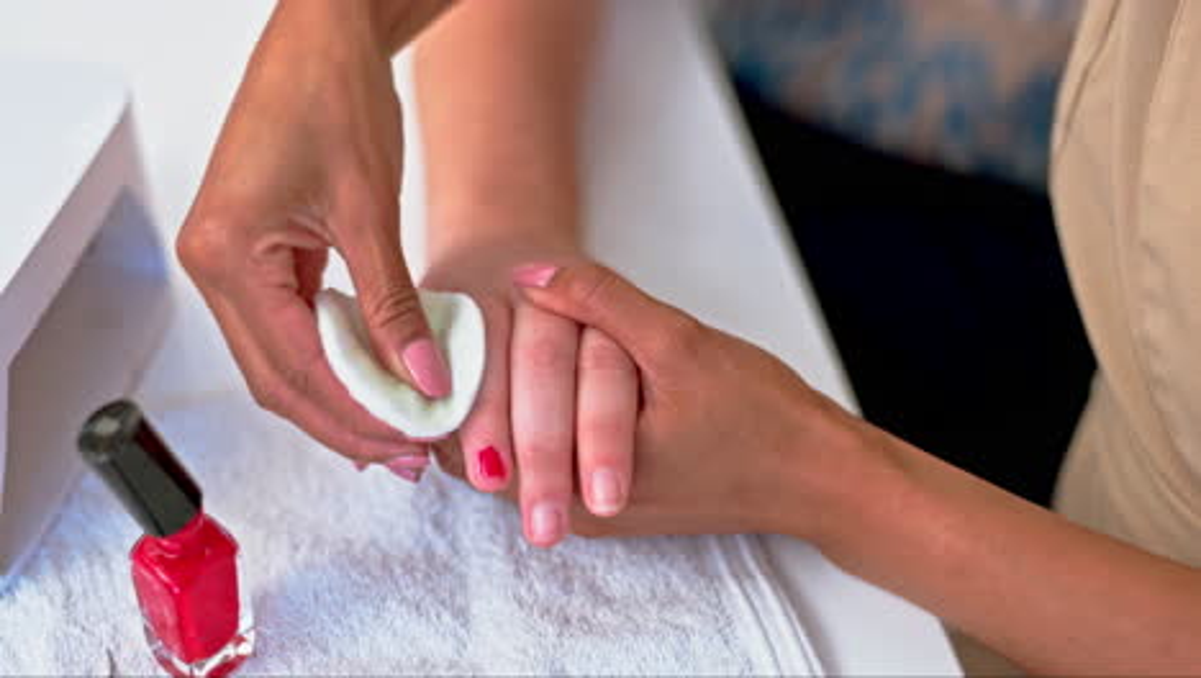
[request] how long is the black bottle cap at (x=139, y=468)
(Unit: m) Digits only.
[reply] 0.03
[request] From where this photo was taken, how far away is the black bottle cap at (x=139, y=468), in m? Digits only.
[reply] 0.44
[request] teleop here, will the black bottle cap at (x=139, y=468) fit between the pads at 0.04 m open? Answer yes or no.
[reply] Yes
